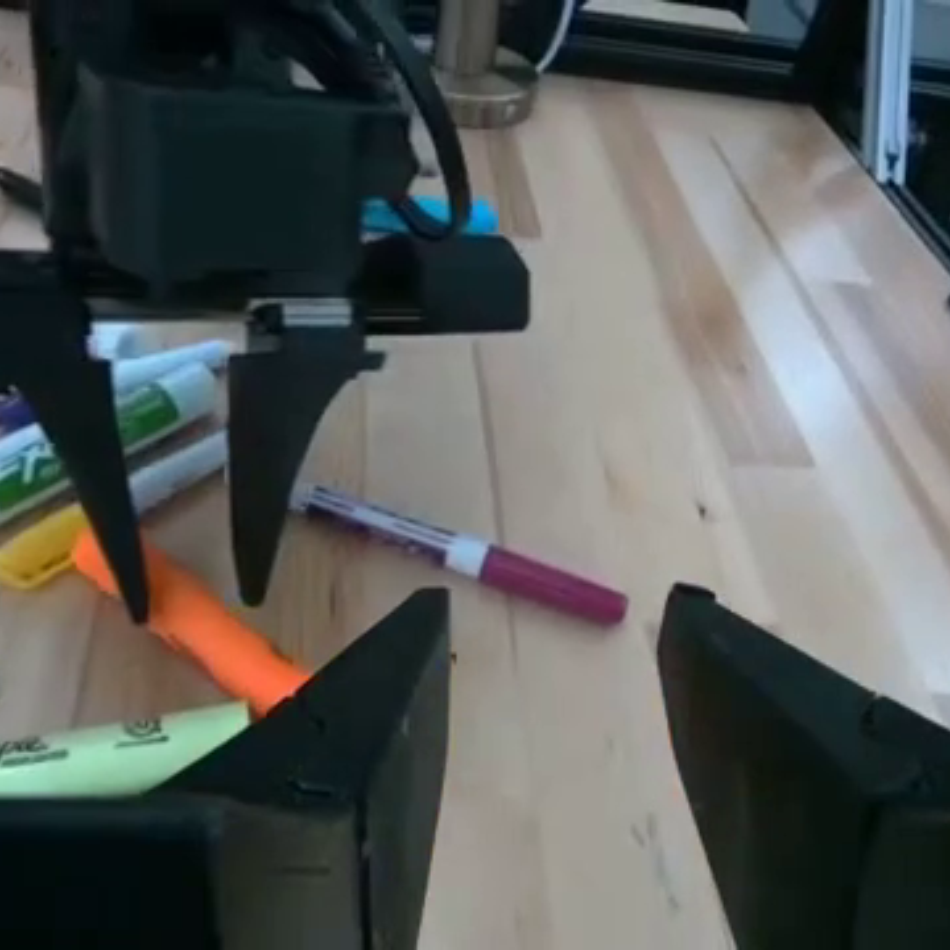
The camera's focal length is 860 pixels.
Prompt: Suppose another picture is butted against this photo's right edge. Is the orange marker @ (193, 621) nearer that shared border than the opposite edge?
Response: no

Prompt: In a mirrored copy of this image, which would be further right, the orange marker @ (193, 621) or the thin purple marker @ (463, 552)?
Response: the orange marker

